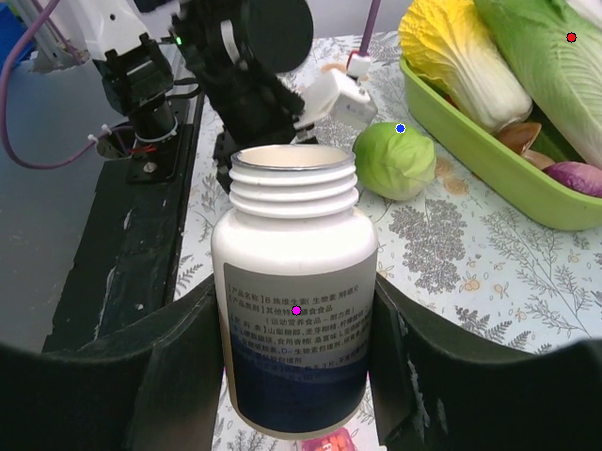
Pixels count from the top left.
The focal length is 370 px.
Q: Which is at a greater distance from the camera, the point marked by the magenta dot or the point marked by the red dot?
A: The point marked by the red dot
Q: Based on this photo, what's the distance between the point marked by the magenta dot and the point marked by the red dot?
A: About 46.3 centimetres
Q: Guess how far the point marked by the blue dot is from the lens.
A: About 40.4 centimetres
